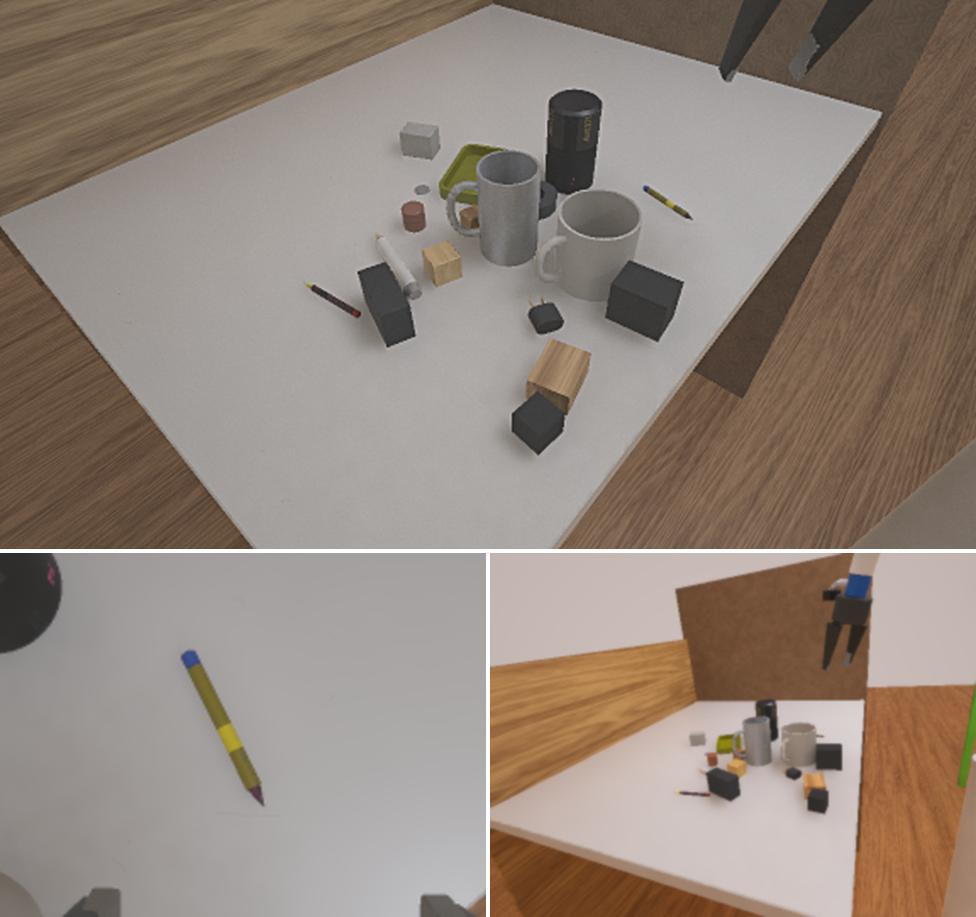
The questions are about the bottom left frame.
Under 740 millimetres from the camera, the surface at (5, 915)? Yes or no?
Yes.

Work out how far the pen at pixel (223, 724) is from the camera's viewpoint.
37.2 centimetres.

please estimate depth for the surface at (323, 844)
36.9 centimetres.

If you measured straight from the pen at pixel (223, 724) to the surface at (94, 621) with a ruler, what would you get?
8.5 centimetres.

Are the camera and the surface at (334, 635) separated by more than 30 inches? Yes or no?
No.

